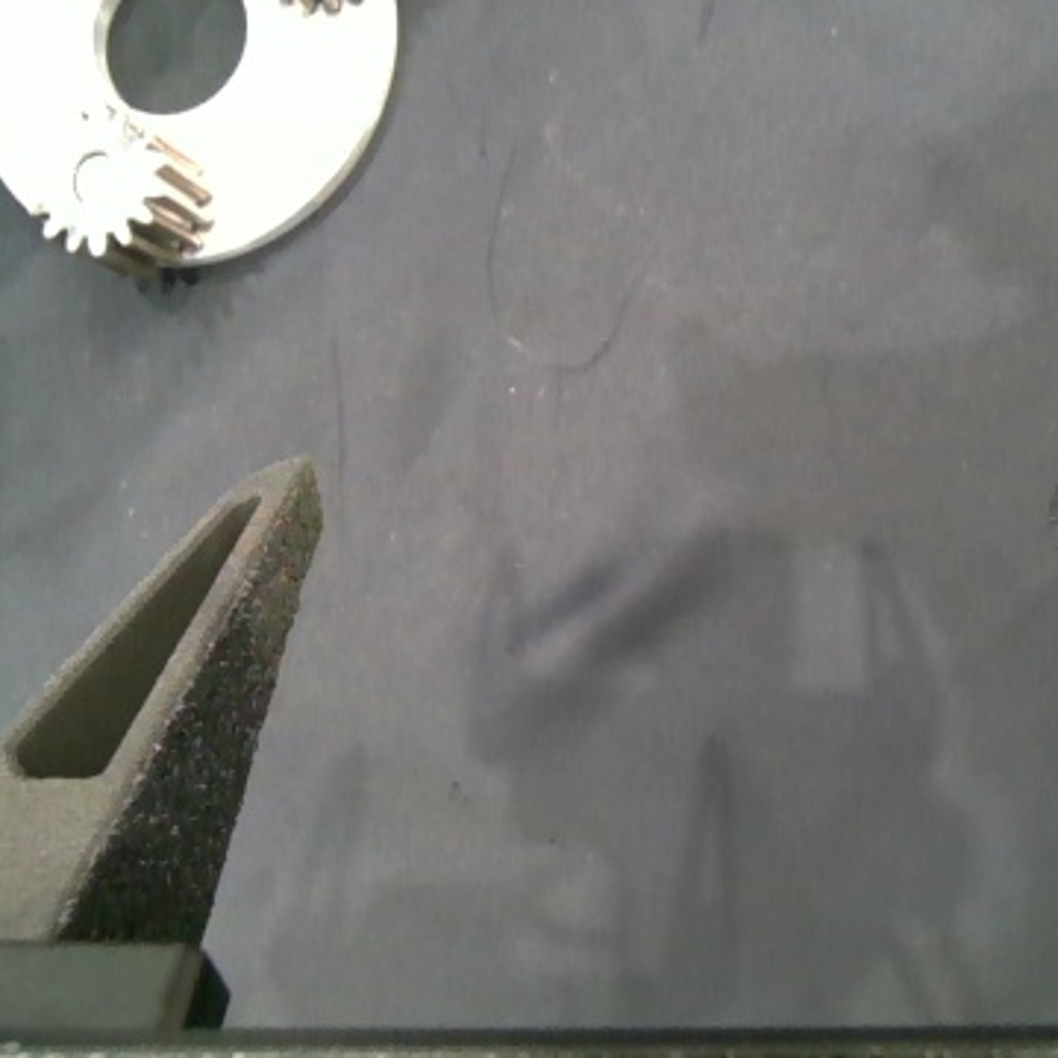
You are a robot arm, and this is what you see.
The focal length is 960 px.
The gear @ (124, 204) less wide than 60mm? Yep
